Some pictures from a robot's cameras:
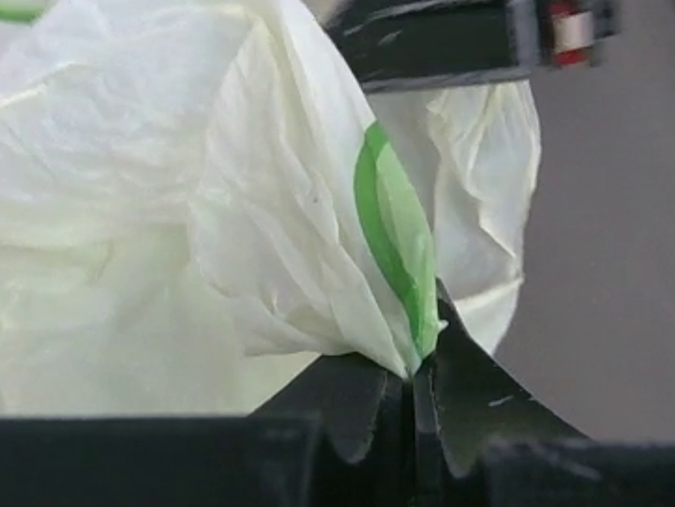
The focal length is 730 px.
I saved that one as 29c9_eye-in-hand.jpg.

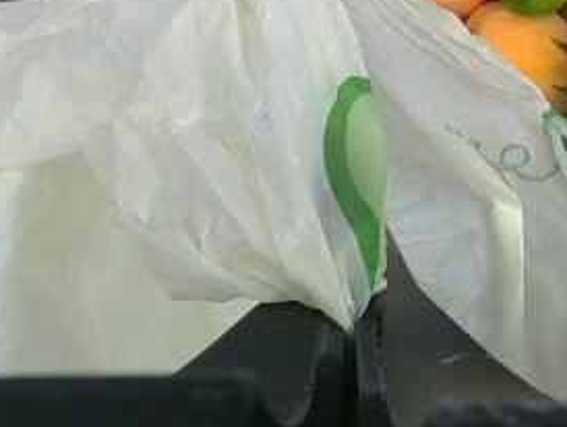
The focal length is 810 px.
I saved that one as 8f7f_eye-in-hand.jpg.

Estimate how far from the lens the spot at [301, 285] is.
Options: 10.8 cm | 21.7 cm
10.8 cm
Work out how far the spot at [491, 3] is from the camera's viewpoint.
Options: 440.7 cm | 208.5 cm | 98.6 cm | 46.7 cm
46.7 cm
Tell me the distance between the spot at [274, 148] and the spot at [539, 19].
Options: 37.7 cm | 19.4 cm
37.7 cm
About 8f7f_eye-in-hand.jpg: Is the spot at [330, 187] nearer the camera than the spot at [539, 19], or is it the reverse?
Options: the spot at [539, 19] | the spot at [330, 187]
the spot at [330, 187]
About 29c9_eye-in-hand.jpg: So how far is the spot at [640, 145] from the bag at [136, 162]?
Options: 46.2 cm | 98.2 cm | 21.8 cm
46.2 cm
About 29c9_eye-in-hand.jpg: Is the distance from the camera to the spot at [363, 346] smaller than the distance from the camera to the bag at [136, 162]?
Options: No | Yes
Yes
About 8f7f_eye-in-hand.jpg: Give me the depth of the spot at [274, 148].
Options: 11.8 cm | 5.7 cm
11.8 cm
